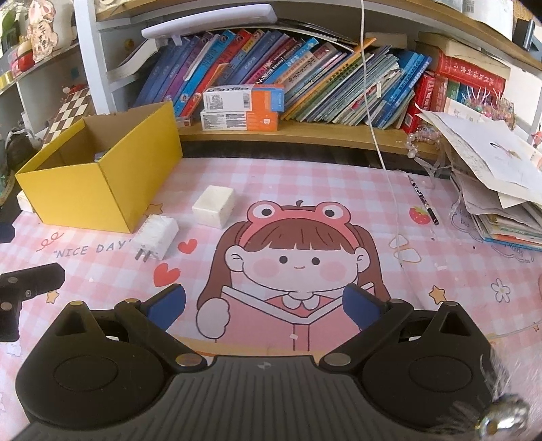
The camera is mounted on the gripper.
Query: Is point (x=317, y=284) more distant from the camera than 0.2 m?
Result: Yes.
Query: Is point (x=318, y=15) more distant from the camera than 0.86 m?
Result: No.
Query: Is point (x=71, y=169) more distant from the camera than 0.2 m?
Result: Yes.
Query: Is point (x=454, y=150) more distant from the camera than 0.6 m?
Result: No.
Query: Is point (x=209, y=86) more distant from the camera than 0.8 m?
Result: No.
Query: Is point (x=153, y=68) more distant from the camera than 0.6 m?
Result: No.
